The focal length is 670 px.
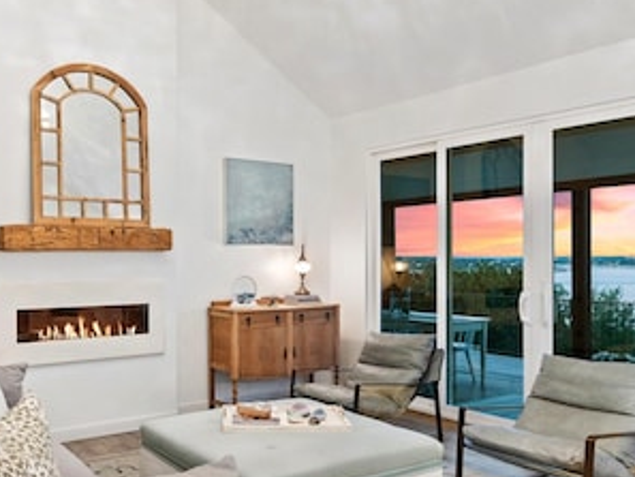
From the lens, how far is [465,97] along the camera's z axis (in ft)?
16.9

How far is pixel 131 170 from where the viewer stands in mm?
4907

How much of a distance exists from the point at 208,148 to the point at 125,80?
3.17ft

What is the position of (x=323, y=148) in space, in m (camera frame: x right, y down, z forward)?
(0.03, -0.83, 6.31)

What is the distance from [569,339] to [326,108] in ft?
9.59

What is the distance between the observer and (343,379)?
493 cm

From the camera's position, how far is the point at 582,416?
143 inches

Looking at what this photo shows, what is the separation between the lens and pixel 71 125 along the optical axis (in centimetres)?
464

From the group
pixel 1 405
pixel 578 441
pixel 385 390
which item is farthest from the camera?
pixel 385 390

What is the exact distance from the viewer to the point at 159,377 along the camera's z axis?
16.5 ft

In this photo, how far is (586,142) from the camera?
4589 millimetres

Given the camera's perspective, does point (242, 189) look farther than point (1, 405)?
Yes

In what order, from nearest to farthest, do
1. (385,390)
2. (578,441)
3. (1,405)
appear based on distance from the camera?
(1,405), (578,441), (385,390)

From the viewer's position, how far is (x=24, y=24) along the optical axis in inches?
176

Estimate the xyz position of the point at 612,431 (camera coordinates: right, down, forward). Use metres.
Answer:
(1.43, 0.95, 3.43)

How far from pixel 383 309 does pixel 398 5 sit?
2.48 meters

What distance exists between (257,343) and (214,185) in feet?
4.57

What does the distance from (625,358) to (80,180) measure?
380cm

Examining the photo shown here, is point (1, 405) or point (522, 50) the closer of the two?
point (1, 405)

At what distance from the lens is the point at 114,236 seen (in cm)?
469

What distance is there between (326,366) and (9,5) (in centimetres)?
365

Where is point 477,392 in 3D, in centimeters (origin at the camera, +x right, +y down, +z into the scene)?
(120, 119, 523)

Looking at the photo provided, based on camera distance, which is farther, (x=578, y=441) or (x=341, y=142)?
(x=341, y=142)
